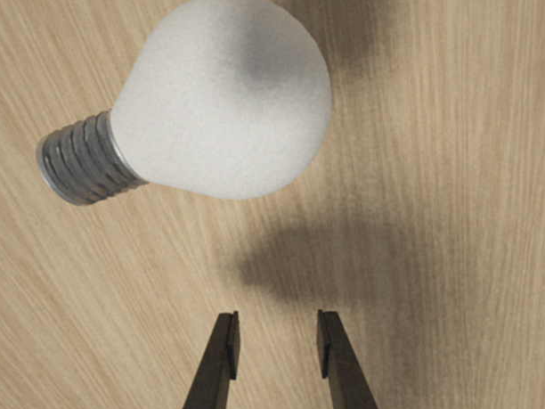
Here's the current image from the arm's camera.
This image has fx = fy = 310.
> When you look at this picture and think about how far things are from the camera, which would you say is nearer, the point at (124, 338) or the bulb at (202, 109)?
The nearer one is the bulb at (202, 109).
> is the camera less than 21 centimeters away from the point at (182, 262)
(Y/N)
Y
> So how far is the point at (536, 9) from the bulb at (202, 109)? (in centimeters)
It comes to 13.0 centimeters.
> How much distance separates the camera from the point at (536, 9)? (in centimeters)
About 11.3 centimeters from the camera.
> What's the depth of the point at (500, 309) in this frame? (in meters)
The camera is 0.170 meters from the point at (500, 309).
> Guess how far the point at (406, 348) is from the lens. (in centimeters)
About 18.0 centimeters.
